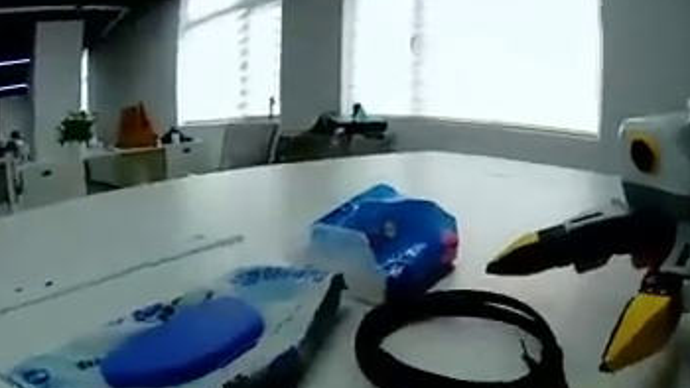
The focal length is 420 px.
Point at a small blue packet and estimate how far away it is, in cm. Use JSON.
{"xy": [387, 241], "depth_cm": 33.7}
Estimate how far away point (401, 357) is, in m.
0.248
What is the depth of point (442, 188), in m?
0.855
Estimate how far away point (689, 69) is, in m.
1.446
